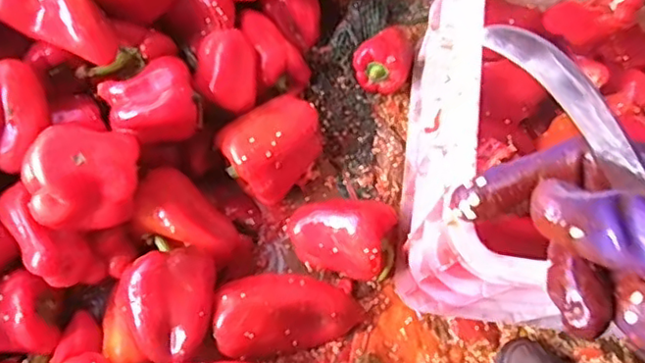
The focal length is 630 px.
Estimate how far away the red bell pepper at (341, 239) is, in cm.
66.4
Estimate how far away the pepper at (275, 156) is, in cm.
68.1
